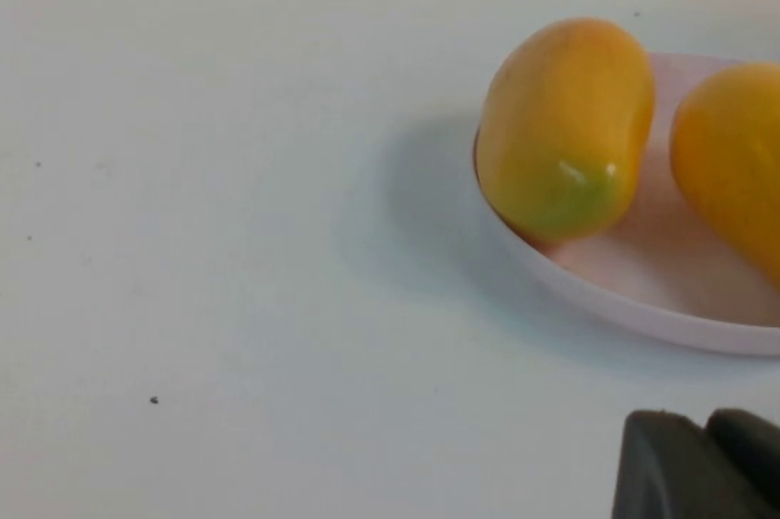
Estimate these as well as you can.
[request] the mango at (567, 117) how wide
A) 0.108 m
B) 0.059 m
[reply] B)
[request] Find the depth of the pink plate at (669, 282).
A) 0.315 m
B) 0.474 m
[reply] A)
